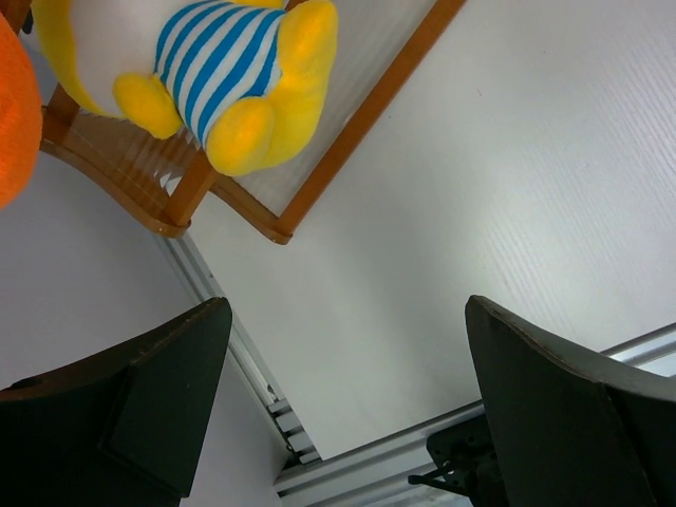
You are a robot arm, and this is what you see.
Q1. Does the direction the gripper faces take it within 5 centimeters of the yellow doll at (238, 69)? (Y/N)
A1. N

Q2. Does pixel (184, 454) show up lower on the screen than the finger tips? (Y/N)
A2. Y.

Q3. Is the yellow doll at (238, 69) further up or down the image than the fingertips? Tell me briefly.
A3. In the image, the yellow doll at (238, 69) appears further up.

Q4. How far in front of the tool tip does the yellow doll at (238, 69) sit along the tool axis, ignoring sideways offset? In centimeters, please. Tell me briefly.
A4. I'd say 12 centimeters.

